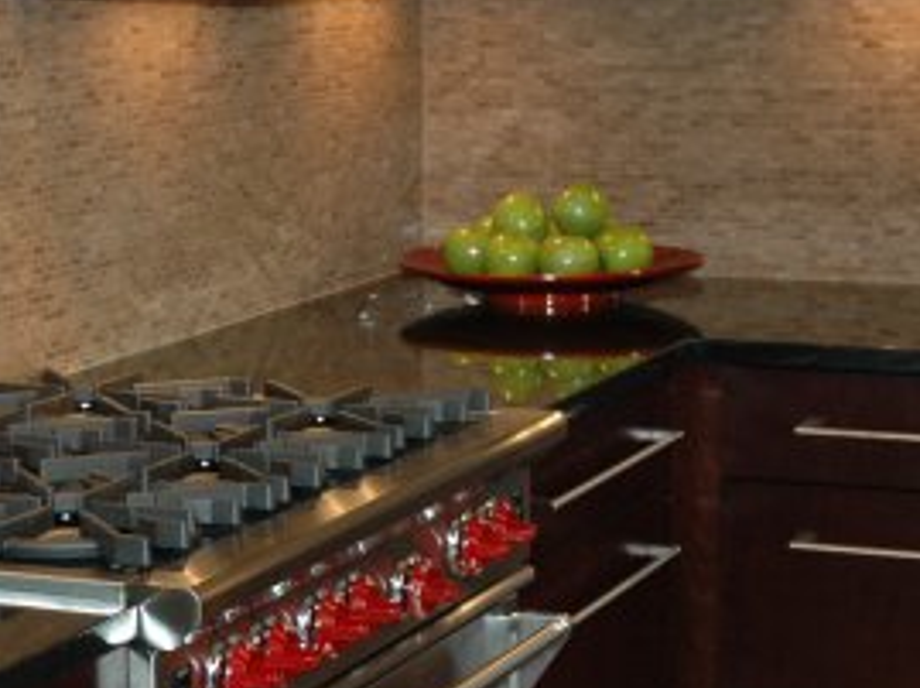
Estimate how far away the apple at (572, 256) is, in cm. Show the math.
Edges: (537, 256), (600, 256)
True span: about 9.1 cm
Apparent span = 600 - 537 = 63 px
Focal length: about 2790 px
Distance from the camera = focal length * true span / apparent span = 2790 * 9.1 / 63 = 403.0 cm
